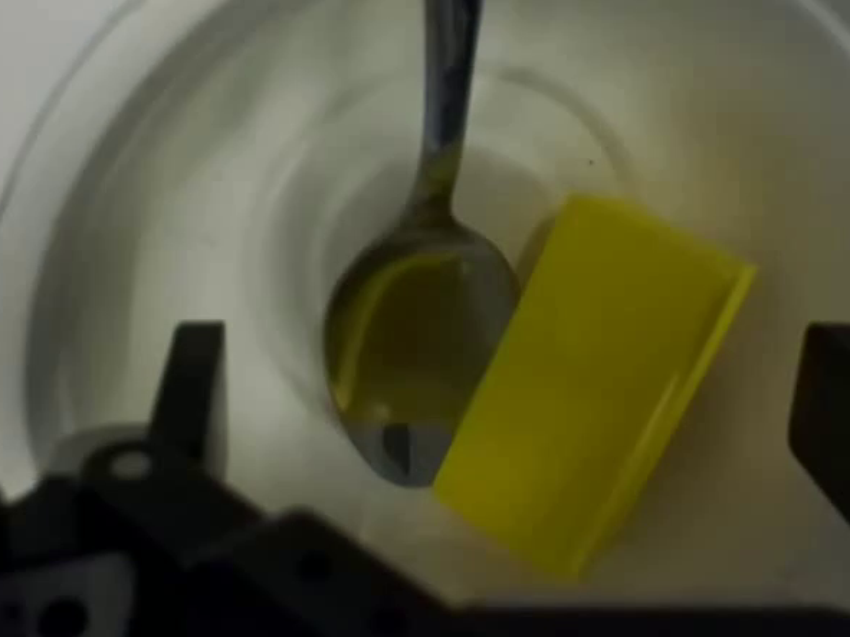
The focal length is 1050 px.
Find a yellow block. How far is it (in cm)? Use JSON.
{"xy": [630, 301], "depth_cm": 16.8}
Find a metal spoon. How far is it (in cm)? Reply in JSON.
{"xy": [426, 294], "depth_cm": 17.7}
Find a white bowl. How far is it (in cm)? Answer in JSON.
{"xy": [745, 71], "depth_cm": 16.1}
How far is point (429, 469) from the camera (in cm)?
19.4
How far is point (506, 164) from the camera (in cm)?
18.5
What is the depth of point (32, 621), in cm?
11.2
